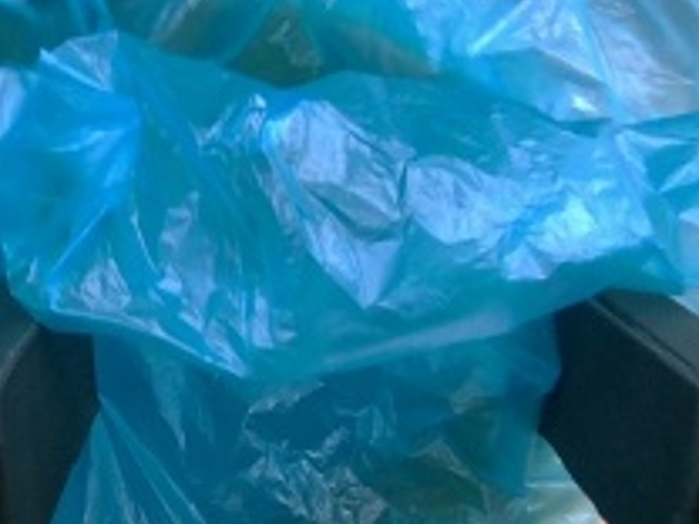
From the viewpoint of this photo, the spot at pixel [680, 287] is 9.9 cm away.
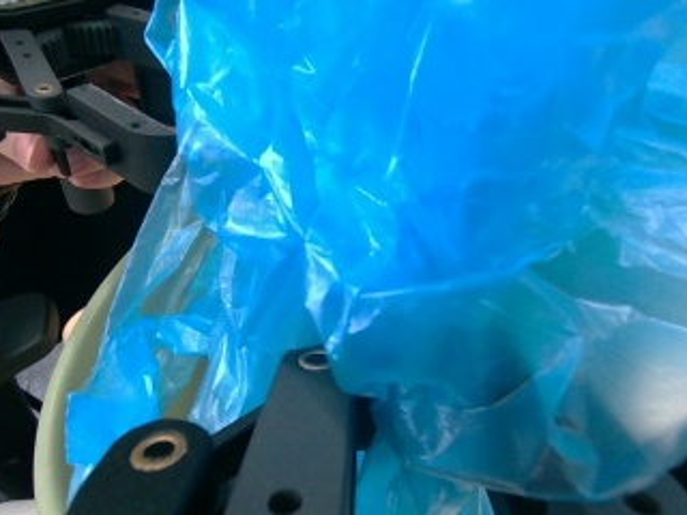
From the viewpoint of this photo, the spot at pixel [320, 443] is 6.3 cm away.
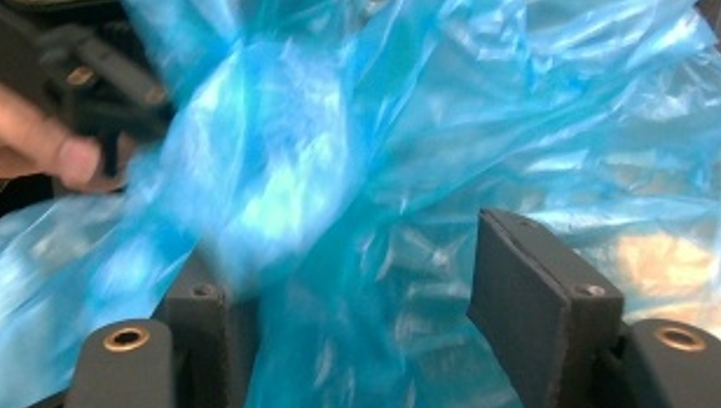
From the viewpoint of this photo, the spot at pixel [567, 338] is 7.2 cm away.
